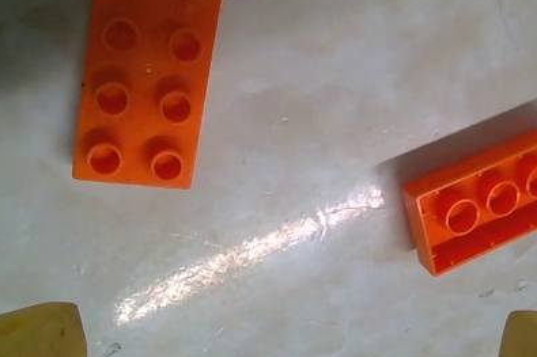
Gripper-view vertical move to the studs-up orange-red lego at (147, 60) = up
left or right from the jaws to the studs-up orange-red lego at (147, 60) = left
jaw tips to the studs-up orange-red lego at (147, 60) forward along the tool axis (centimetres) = 6.3
